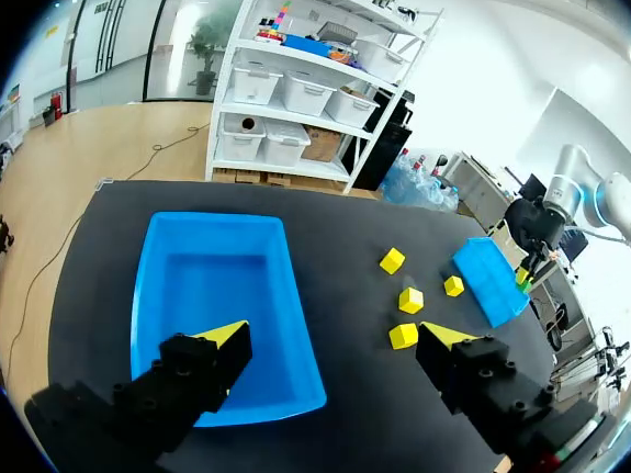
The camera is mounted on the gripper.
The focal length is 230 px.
Q1. Range to the point at (198, 64)?
A1. 1.93 m.

Q2. how far between the point at (198, 64) and the point at (517, 145)
A2. 4.60 m.

Q3. What is the range offset of the point at (517, 145) behind the point at (251, 104)?
A3. 1.13 m.

Q4. Please determine how far apart the point at (381, 51) and the point at (291, 133) are.
A4. 0.84 m.

